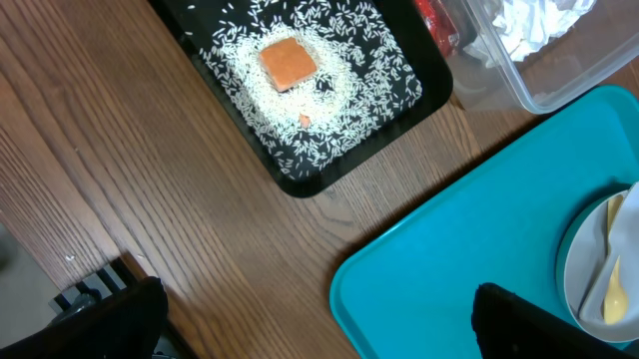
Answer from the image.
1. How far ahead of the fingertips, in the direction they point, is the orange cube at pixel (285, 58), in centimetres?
22.8 centimetres.
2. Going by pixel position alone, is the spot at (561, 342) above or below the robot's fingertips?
Below.
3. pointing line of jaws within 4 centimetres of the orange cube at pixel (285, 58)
No.
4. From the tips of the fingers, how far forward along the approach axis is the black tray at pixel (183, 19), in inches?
9.7 inches.
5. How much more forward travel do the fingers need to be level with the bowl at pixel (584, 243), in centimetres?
23.9 centimetres.
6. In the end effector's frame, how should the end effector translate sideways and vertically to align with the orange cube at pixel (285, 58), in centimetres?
Left: 3.1 centimetres and up: 4.4 centimetres.
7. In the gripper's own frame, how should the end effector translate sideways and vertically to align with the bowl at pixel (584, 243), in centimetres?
Right: 31.3 centimetres and down: 16.2 centimetres.
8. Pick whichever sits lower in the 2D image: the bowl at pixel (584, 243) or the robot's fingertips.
The robot's fingertips.
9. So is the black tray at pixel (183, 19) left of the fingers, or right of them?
Left.
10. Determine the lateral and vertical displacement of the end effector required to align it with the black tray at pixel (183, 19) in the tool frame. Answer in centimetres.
Left: 12.1 centimetres and up: 7.5 centimetres.
